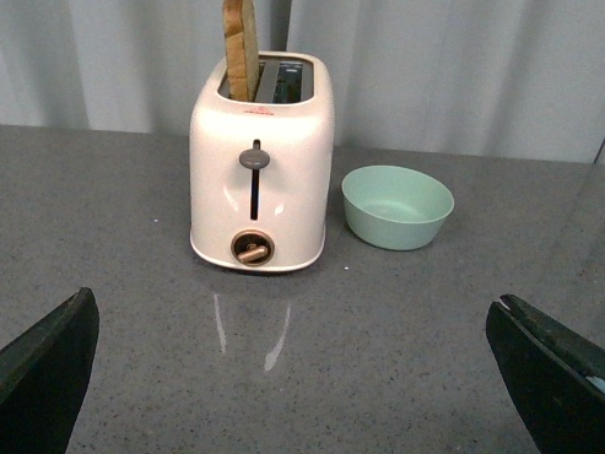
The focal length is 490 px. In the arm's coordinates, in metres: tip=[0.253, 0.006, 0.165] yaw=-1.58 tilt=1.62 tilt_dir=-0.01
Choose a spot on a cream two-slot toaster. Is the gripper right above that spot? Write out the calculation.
Cream two-slot toaster: at (260, 152)
Going straight down, the gripper lands: below the image
Gap right in the image ~ 0.007 m
Gap up in the image ~ 0.282 m
Image right, in the arm's axes = (cos(yaw), sin(yaw)) = (cos(-1.58), sin(-1.58)) = (-0.009, -1.000)
Image up, in the arm's axes = (-sin(yaw), cos(yaw)) = (1.000, -0.009)
Move = gap right * image right + gap up * image up = 0.007 * (-0.009, -1.000) + 0.282 * (1.000, -0.009) = (0.282, -0.010) m
New position = tip + move = (0.253, 0.006) + (0.282, -0.010) = (0.535, -0.004) m
Distance to move = sqrt(0.282**2 + (-0.010)**2) = 0.282 m
Lined up (within 0.02 m)? 0.282 >= 0.02, so no
